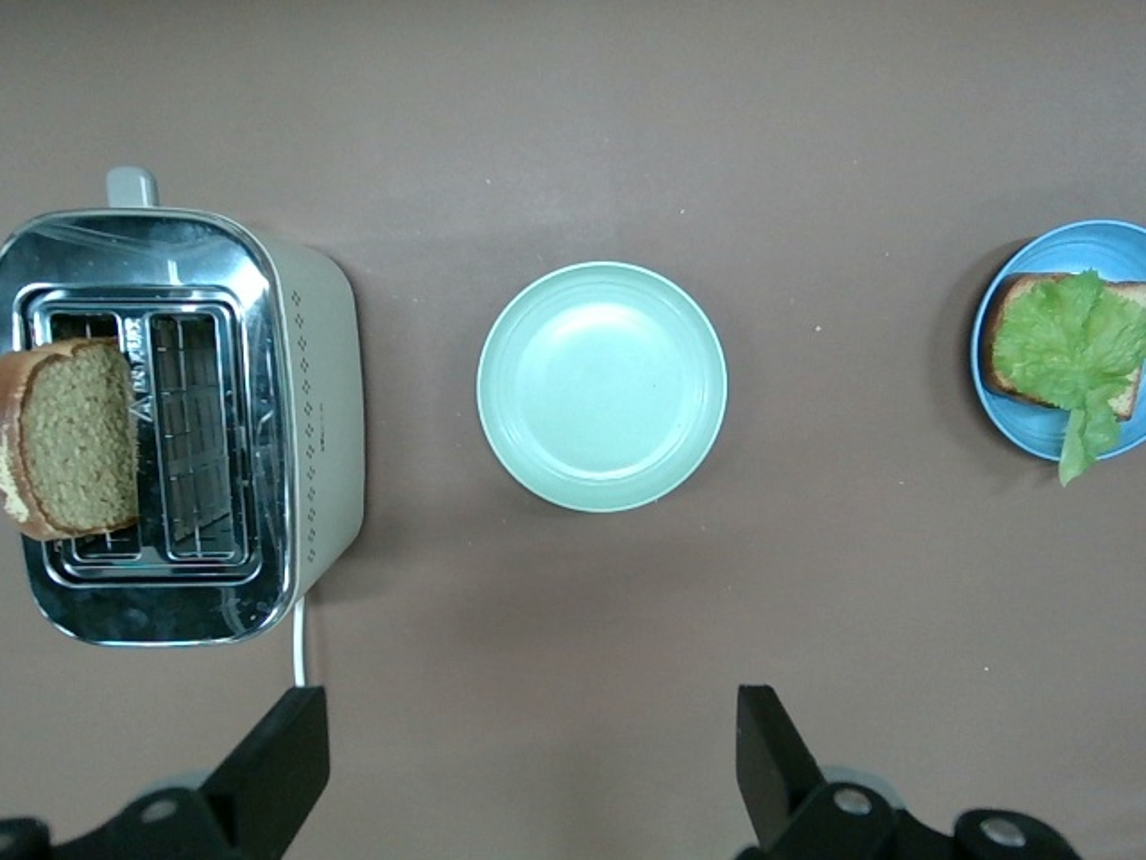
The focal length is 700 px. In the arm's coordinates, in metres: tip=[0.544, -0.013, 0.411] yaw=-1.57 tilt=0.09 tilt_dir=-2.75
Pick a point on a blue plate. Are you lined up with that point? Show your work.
Blue plate: pixel (602, 377)
Spot straight below the gripper: (548, 427)
Gap right in the image ~ 0.045 m
Gap up in the image ~ 0.040 m
Image right, in the arm's axes = (cos(yaw), sin(yaw)) = (cos(-1.57), sin(-1.57)) = (0.001, -1.000)
Image up, in the arm's axes = (-sin(yaw), cos(yaw)) = (1.000, 0.001)
Move = gap right * image right + gap up * image up = 0.045 * (0.001, -1.000) + 0.040 * (1.000, 0.001) = (0.040, -0.045) m
Target = tip + move = (0.544, -0.013) + (0.040, -0.045) = (0.584, -0.058) m
Distance to move = sqrt(0.040**2 + (-0.045)**2) = 0.060 m
Lined up (within 0.02 m)? 0.060 >= 0.02, so no
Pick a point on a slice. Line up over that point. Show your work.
Slice: pixel (65, 389)
Spot straight below the gripper: (548, 427)
Gap right in the image ~ -0.247 m
Gap up in the image ~ 0.057 m
Image right, in the arm's axes = (cos(yaw), sin(yaw)) = (cos(-1.57), sin(-1.57)) = (0.001, -1.000)
Image up, in the arm's axes = (-sin(yaw), cos(yaw)) = (1.000, 0.001)
Move = gap right * image right + gap up * image up = -0.247 * (0.001, -1.000) + 0.057 * (1.000, 0.001) = (0.057, 0.247) m
Target = tip + move = (0.544, -0.013) + (0.057, 0.247) = (0.601, 0.234) m
Distance to move = sqrt(0.057**2 + 0.247**2) = 0.253 m
Already lined up (within 0.02 m)? 0.253 >= 0.02, so no
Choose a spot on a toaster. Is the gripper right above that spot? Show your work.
Toaster: pixel (233, 321)
Spot straight below the gripper: (548, 427)
Gap right in the image ~ -0.170 m
Gap up in the image ~ 0.090 m
Image right, in the arm's axes = (cos(yaw), sin(yaw)) = (cos(-1.57), sin(-1.57)) = (0.001, -1.000)
Image up, in the arm's axes = (-sin(yaw), cos(yaw)) = (1.000, 0.001)
Move = gap right * image right + gap up * image up = -0.170 * (0.001, -1.000) + 0.090 * (1.000, 0.001) = (0.090, 0.170) m
Target = tip + move = (0.544, -0.013) + (0.090, 0.170) = (0.634, 0.157) m
Distance to move = sqrt(0.090**2 + 0.170**2) = 0.192 m
Lined up (within 0.02 m)? 0.192 >= 0.02, so no
